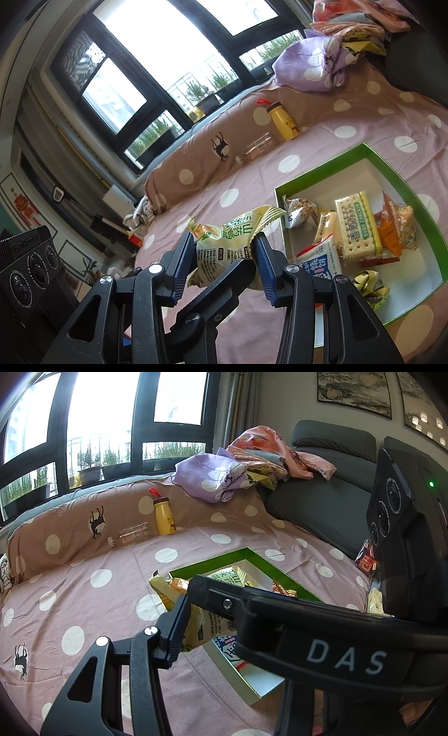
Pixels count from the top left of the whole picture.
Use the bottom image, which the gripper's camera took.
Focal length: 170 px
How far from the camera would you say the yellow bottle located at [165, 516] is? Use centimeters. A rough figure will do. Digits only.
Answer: 59
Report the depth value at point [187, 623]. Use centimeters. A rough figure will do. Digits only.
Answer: 10
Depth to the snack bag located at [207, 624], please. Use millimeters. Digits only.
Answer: 104
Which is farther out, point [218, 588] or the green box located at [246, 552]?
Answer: green box located at [246, 552]
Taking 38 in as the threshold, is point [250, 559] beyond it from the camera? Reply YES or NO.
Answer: NO
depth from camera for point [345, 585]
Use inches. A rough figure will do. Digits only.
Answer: 17
